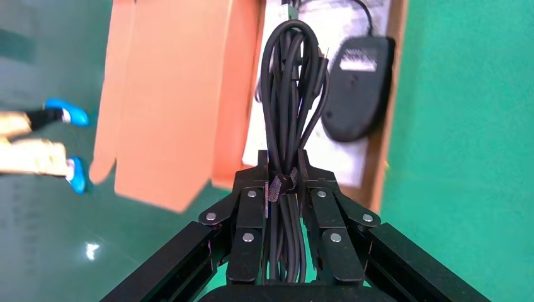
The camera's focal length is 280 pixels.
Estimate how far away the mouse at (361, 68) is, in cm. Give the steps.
Actual size ≈ 12.3 cm
Edges: (348, 141), (371, 18)
Apparent size = √((371 - 348)² + (141 - 18)²) = 125 px
Distance from the camera = focal length · actual size / apparent size = 280 · 12.3 / 125 = 27.6 cm
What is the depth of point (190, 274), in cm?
9.2
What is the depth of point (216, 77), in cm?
30.5
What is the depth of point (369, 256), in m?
0.10
